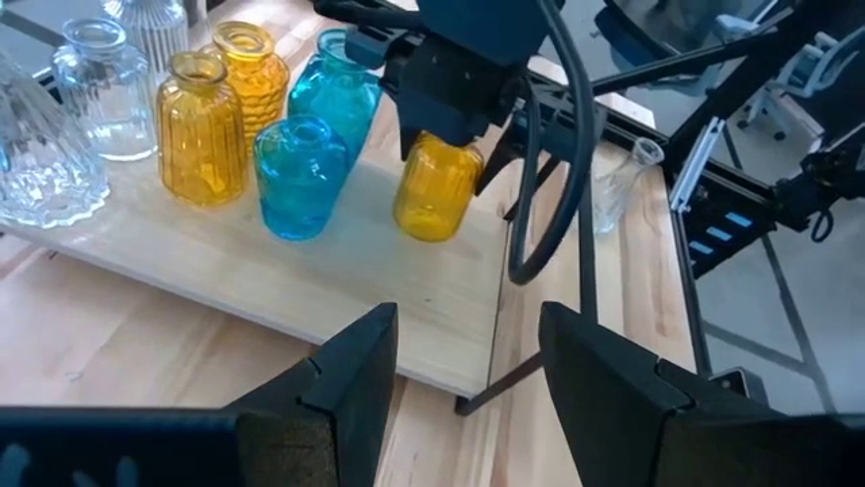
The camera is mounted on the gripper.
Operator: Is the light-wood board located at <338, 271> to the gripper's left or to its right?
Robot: Left.
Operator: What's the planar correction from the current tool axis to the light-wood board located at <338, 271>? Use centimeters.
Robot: Shift 9.2 centimeters to the left and 8.8 centimeters down.
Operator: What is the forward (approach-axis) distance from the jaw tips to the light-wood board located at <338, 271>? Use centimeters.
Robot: 24.0 centimeters more.
